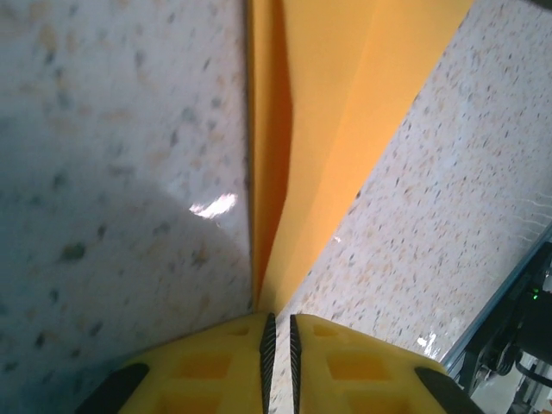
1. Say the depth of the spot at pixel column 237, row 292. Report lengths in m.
About 0.083 metres.
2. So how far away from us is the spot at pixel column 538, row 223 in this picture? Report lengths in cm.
About 31.8 centimetres.
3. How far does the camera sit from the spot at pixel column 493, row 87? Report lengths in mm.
About 148 millimetres.
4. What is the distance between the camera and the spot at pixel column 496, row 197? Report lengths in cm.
About 20.1 centimetres.
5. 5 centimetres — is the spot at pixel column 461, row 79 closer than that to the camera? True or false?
False.
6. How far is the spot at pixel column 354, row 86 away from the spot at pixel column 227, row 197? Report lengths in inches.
About 1.7 inches.
